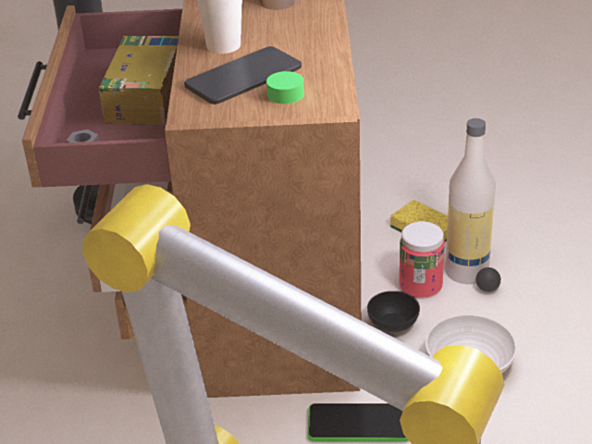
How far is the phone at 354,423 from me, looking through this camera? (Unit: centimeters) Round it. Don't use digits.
One hundred sixty-six centimetres
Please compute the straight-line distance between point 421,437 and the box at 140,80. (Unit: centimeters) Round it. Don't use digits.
Seventy-two centimetres
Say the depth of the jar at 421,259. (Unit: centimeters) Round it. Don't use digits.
One hundred eighty-five centimetres
